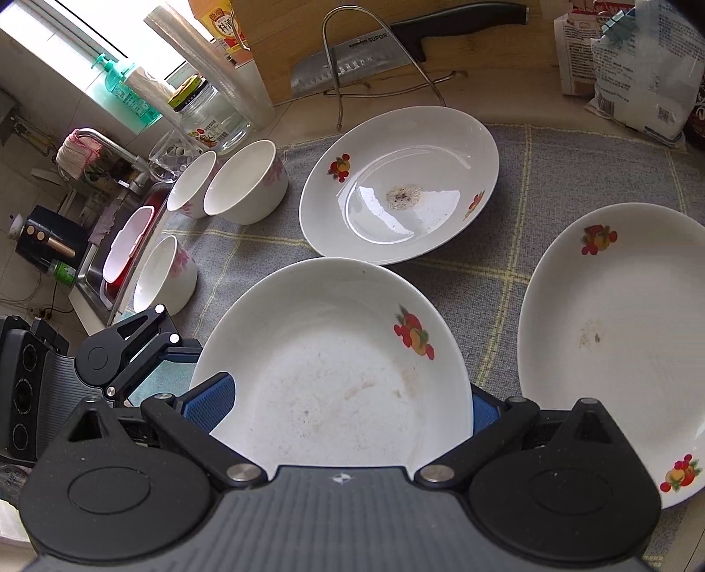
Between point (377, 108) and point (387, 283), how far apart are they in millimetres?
314

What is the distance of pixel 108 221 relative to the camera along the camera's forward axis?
37.00 inches

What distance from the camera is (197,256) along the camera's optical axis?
1.341 feet

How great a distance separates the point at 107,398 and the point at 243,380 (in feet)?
0.327

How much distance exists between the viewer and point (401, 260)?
21.1cm

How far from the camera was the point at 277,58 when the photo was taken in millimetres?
322

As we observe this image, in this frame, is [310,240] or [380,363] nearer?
[380,363]

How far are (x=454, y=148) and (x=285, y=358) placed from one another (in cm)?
22.2

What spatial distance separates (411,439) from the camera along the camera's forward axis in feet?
0.410

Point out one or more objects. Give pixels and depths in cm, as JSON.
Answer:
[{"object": "grey checked cloth", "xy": [573, 175], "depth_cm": 19.8}]

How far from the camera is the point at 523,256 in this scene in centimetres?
20.0

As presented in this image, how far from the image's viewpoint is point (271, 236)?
0.346 metres

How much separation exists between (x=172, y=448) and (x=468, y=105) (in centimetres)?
36.9

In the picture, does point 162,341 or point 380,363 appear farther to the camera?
point 162,341

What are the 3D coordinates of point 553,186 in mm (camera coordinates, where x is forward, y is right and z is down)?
(205, 165, -89)

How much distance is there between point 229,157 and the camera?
508mm

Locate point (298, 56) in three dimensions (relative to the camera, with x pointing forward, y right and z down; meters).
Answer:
(0.307, -0.050, -0.289)

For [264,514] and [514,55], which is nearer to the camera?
[264,514]
